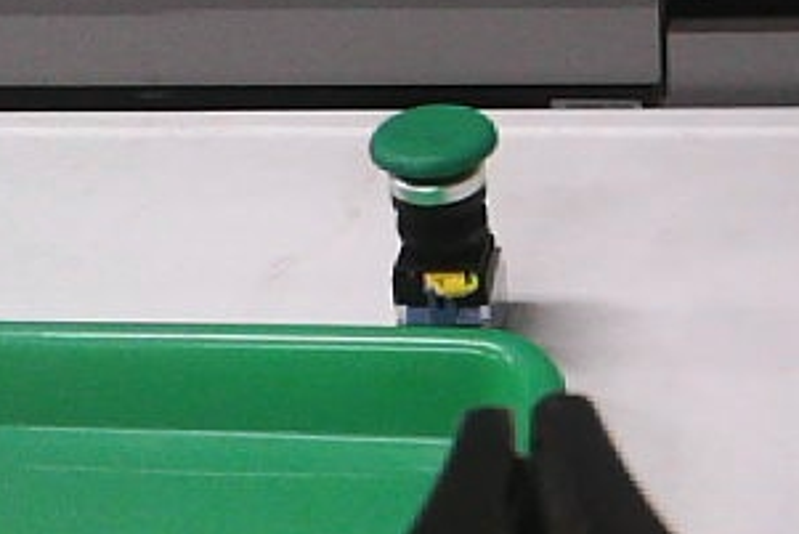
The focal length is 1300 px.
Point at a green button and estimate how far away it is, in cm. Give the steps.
Location: (431, 142)
Edge pixels: (370, 143), (495, 143)
Size in pixels = 495 − 370 = 125 px
True size ≈ 3.7 cm
Distance = focal length × true size / size in pixels = 1300 × 3.7 / 125 = 38.5 cm
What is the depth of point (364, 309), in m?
0.45
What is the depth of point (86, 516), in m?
0.37
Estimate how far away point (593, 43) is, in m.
0.56
